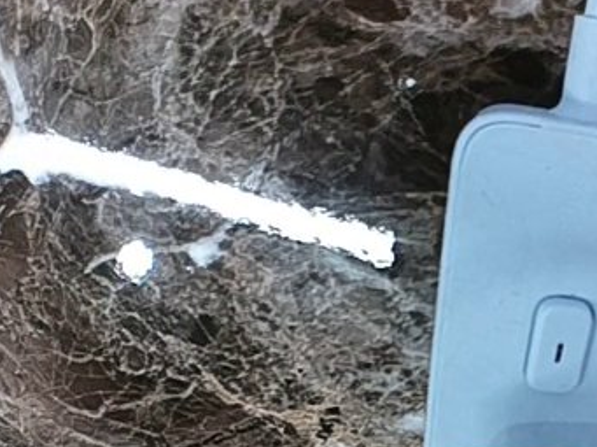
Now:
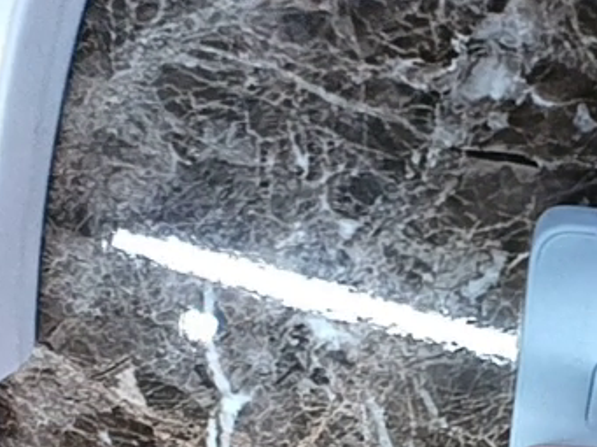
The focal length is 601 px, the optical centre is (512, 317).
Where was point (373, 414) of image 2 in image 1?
out of view
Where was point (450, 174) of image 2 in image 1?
out of view
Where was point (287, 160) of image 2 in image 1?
out of view
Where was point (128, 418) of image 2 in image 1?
out of view
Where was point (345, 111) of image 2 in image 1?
out of view
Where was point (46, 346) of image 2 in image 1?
out of view
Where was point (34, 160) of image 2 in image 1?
out of view
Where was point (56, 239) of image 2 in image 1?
out of view
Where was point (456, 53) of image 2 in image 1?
out of view
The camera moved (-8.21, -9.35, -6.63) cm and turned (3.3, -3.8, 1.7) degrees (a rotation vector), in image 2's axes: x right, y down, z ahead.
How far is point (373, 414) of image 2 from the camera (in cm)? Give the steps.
Match in image 1: out of view, so can't triangulate
Depth ≈ 17.2 cm
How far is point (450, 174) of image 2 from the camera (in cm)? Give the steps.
Match in image 1: out of view, so can't triangulate
Depth ≈ 14.3 cm
